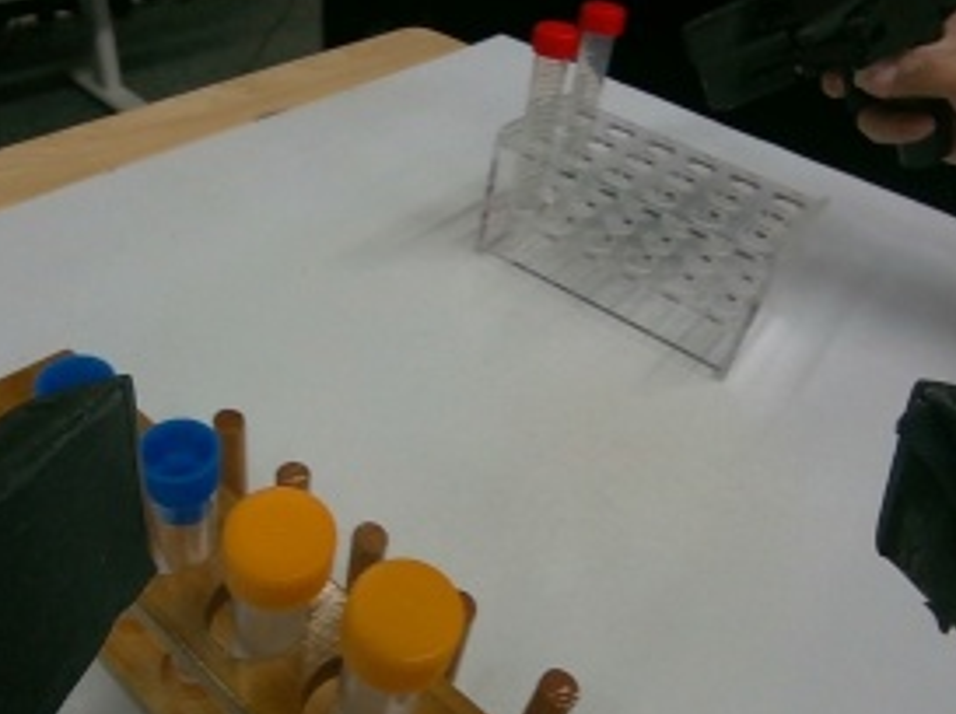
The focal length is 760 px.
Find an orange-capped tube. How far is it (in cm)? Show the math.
Position in the image: (400, 614)
Edge pixels: (344, 654), (441, 670)
Span in pixels = sqrt((441 - 344)^2 + (670 - 654)^2) = 98 px
Actual span: about 1.7 cm
Depth = focal length * actual span / span in pixels = 760 * 1.7 / 98 = 13.2 cm
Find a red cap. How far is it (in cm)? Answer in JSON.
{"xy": [558, 36], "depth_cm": 35.0}
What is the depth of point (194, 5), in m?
2.290
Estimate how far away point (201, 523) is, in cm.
16.4
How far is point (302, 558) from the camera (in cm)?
13.7
